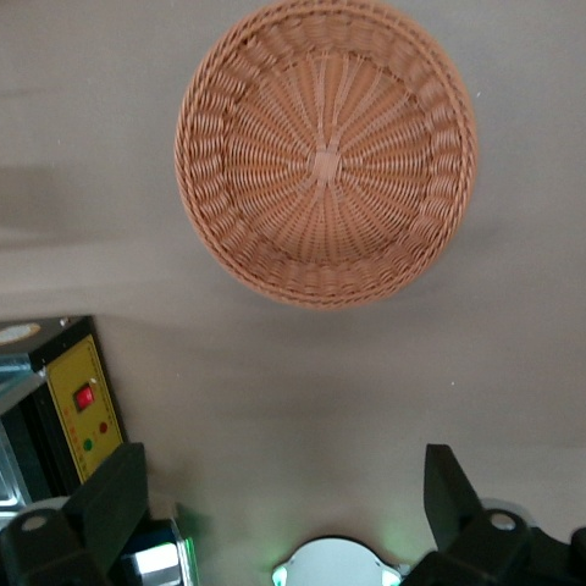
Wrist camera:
Straight-line range from the fingertips to the basket at [325, 141]: 39 centimetres.
